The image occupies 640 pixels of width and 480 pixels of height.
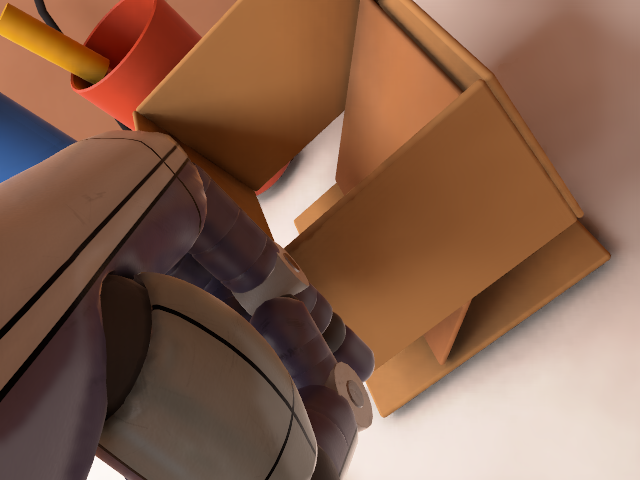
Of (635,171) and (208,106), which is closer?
(635,171)

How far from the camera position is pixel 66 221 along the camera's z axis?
81 mm

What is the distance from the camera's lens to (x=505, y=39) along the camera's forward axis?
1.121 feet

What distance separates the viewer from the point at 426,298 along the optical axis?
0.721ft

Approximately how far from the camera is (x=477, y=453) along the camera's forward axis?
25.3cm

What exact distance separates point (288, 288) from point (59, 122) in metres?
1.328

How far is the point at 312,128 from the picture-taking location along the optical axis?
0.330 meters

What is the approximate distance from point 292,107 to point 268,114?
0.014m

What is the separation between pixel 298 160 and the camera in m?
0.416

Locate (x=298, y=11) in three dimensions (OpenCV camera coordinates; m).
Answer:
(-0.011, -0.112, 0.280)

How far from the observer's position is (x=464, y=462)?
25.5 cm

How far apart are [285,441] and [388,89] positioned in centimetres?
21.2

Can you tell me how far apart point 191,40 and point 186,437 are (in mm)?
302

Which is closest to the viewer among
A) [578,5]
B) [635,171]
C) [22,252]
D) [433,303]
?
[22,252]

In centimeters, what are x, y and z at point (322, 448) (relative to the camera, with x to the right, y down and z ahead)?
(0.0, 4.0, 11.1)

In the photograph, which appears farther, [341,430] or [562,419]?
[562,419]

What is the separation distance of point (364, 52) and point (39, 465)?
0.265m

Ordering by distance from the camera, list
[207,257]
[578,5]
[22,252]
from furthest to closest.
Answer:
1. [578,5]
2. [207,257]
3. [22,252]

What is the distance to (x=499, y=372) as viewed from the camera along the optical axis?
26.2 centimetres

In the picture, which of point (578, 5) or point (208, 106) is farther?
point (578, 5)

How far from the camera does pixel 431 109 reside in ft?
0.779

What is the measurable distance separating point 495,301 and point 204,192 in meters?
0.184

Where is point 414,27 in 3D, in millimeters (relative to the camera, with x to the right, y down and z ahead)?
(36, -82, 219)
